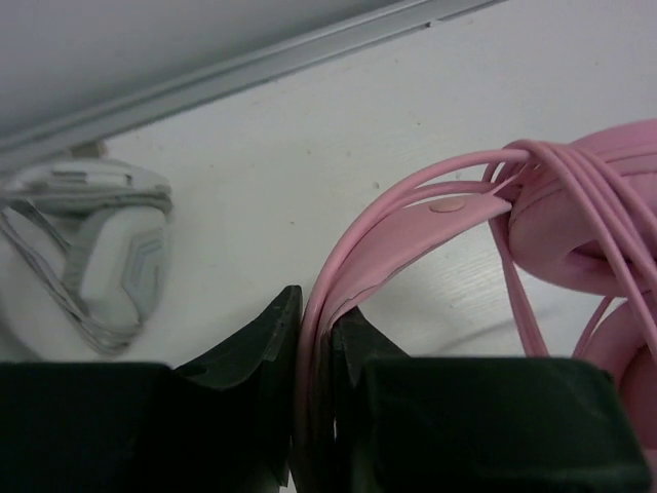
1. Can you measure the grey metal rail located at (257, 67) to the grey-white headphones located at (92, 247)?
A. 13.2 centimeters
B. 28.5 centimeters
B.
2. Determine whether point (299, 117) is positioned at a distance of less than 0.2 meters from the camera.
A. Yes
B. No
B.
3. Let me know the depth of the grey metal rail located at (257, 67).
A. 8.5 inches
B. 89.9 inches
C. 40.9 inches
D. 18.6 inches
D.
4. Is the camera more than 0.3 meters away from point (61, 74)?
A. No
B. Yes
B.
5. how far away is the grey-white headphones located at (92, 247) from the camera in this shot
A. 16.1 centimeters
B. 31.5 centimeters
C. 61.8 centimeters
B.
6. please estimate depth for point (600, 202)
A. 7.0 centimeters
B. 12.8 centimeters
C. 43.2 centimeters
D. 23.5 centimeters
B.
